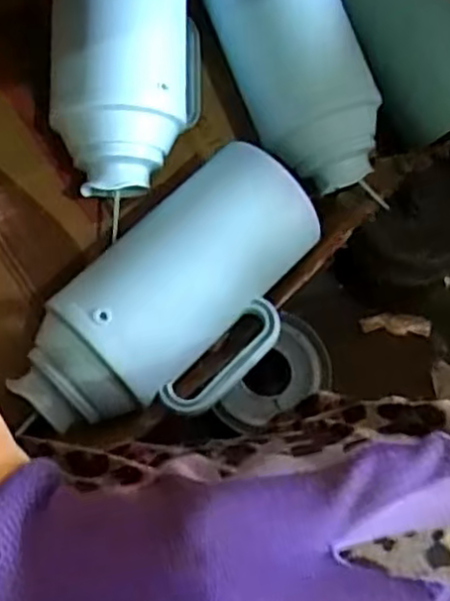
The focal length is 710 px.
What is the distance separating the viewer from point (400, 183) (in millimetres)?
845

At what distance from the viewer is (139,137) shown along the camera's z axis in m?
0.729

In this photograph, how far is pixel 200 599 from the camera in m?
0.164

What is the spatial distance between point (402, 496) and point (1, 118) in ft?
2.467

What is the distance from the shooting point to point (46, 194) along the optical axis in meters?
0.823

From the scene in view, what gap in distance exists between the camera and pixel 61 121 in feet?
2.361

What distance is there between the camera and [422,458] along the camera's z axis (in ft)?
0.630

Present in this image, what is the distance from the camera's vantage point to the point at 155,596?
0.543 feet

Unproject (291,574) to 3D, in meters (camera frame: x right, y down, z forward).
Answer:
(0.015, 0.062, 0.171)

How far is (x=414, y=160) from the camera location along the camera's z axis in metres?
0.833

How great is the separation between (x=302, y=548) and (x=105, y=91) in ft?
1.992

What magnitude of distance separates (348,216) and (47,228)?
0.347 metres

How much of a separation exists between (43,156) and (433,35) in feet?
1.707

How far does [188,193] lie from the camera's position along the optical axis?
0.731 meters

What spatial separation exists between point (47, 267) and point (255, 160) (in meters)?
0.273

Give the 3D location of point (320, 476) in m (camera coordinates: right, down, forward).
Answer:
(0.024, 0.044, 0.185)

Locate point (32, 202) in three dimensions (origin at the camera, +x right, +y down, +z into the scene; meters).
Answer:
(-0.225, -0.115, 0.819)
